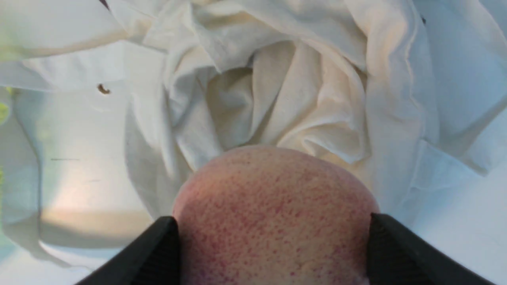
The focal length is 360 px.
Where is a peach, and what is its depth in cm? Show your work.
Location: (273, 208)
Opposite edges: (173, 215), (369, 215)
Size in pixels = 369 - 173 = 196 px
True size ≈ 6.4 cm
Distance from the camera = focal length × true size / size in pixels = 360 × 6.4 / 196 = 11.8 cm
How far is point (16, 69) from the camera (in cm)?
23.2
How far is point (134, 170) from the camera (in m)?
0.248
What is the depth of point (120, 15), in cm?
22.4
